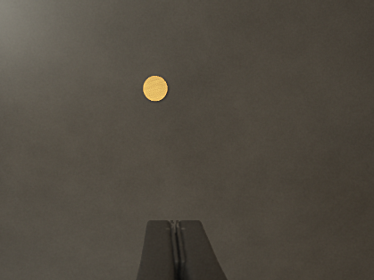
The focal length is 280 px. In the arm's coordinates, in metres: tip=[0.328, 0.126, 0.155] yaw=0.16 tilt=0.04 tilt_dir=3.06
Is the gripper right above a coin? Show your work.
Coin: at (154, 88)
Going straight down, the gripper lands at: (166, 120)
Error right in the image ≈ -0.014 m
Error up in the image ≈ 0.035 m
Image right, in the arm's axes = (cos(yaw), sin(yaw)) = (cos(0.16), sin(0.16)) = (0.987, 0.159)
Image up, in the arm's axes = (-sin(yaw), cos(yaw)) = (-0.159, 0.987)
Move = error right * image right + error up * image up = -0.014 * (0.987, 0.159) + 0.035 * (-0.159, 0.987) = (-0.019, 0.032) m
Goal = tip + move = (0.328, 0.126) + (-0.019, 0.032) = (0.309, 0.158) m
Length of the move = sqrt((-0.019)^2 + 0.032^2) = 0.037 m
Lined up (within 0.02 m)? 0.037 >= 0.02, so no
